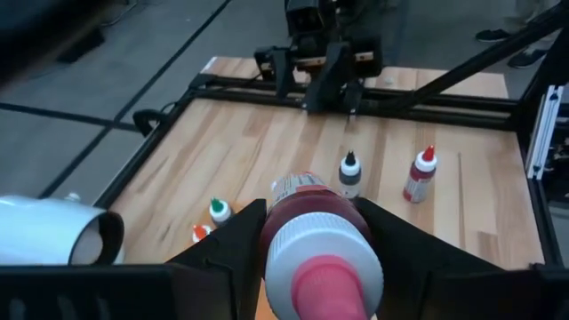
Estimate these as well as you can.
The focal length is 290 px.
**Question:** does the pale cap near x=322, y=268 exceed 3 centimeters in distance from the camera
**Answer:** yes

**Question:** Depth comparison between pixel x=96, y=221 and pixel x=181, y=124: which is farther?
**Answer:** From the camera's viewpoint, the farther of pixel x=96, y=221 and pixel x=181, y=124 is pixel x=181, y=124.

**Question:** Is pixel x=363, y=130 nearer to the point the photo was taken from than pixel x=321, y=13?
**Answer:** no

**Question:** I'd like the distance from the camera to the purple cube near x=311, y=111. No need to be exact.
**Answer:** I can't answer that: there isn't a purple cube in the photo.

**Question:** Give a pixel on a red food coloring bottle, and its distance along the optical axis in centimetres.
**Answer:** x=313, y=233, 7 centimeters

